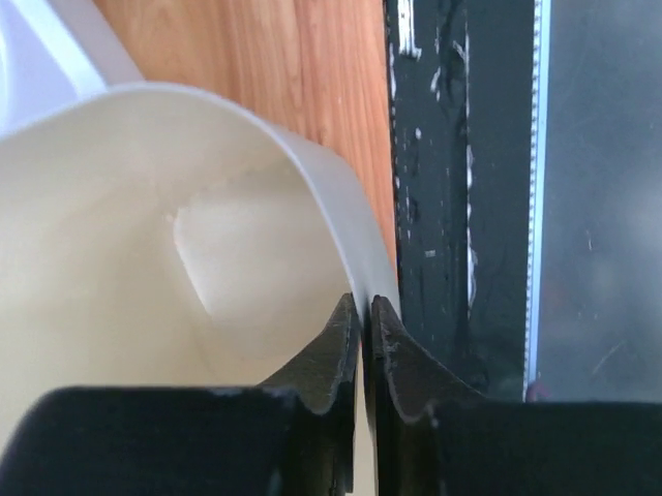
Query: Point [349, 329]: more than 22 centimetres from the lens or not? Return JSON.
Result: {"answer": false}
